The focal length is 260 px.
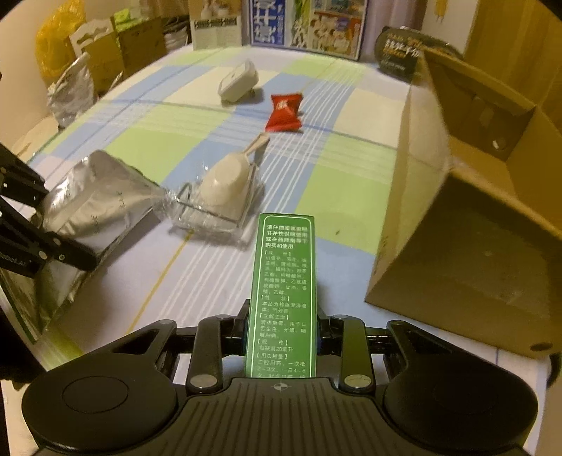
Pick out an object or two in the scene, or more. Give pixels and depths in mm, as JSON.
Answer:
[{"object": "green medicine box", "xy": [285, 274], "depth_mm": 112}, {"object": "pouch", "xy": [95, 203], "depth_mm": 174}, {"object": "open cardboard box", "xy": [474, 246], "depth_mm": 100}]

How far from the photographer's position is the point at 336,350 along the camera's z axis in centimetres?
9.6

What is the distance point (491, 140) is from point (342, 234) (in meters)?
0.338

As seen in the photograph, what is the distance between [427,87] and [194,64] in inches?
20.95

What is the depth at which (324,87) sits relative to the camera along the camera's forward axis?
395 mm

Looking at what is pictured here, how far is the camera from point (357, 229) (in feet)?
0.749

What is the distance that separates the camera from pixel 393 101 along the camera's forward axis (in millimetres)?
387

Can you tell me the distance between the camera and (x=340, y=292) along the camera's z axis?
0.193 m

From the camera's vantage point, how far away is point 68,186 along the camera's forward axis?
0.162m

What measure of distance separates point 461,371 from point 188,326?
169 millimetres

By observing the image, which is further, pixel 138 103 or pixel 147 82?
pixel 147 82

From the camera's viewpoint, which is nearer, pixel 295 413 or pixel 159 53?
pixel 295 413

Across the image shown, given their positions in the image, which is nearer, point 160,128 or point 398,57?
point 160,128

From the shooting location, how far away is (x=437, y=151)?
10.3 cm

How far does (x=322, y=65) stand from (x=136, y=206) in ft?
1.599

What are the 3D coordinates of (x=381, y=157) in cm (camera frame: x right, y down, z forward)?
(12.4, -10.3, 29.2)

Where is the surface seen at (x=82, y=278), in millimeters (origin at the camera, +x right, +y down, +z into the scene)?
(-169, 31, 177)

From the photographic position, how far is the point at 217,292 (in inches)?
7.48
